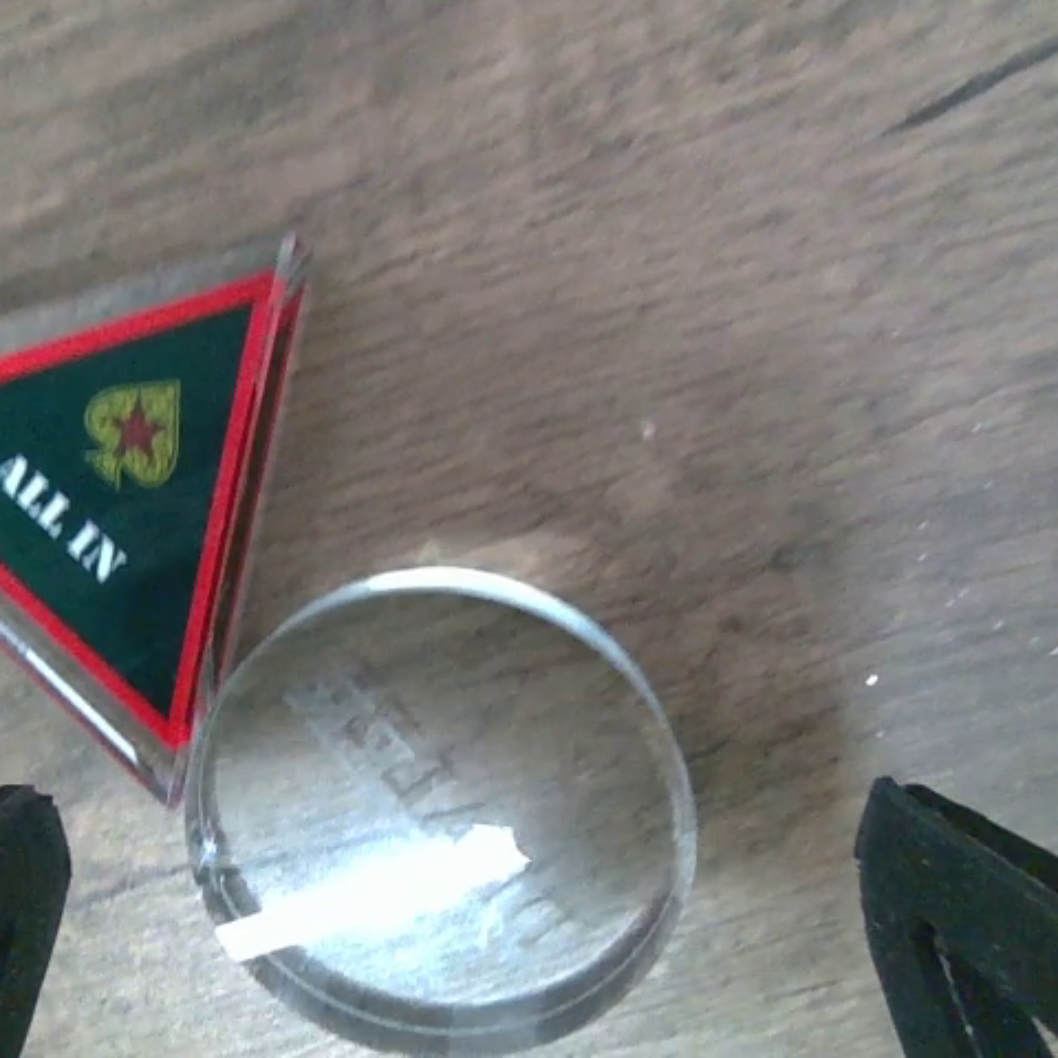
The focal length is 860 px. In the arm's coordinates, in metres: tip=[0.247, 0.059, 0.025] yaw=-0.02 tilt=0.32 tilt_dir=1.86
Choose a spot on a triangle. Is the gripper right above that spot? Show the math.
Triangle: at (69, 474)
Spot straight below the gripper: (470, 782)
Error right in the picture: about -0.048 m
Error up in the picture: about 0.039 m
Picture right, in the arm's axes = (cos(yaw), sin(yaw)) = (cos(-0.02), sin(-0.02)) = (1.000, -0.020)
Picture up, in the arm's axes = (-sin(yaw), cos(yaw)) = (0.020, 1.000)
Move = error right * picture right + error up * picture up = -0.048 * (1.000, -0.020) + 0.039 * (0.020, 1.000) = (-0.047, 0.040) m
Target = tip + move = (0.247, 0.059) + (-0.047, 0.040) = (0.200, 0.099) m
Length of the move = sqrt((-0.047)^2 + 0.040^2) = 0.062 m
Lined up (within 0.02 m)? 0.062 >= 0.02, so no
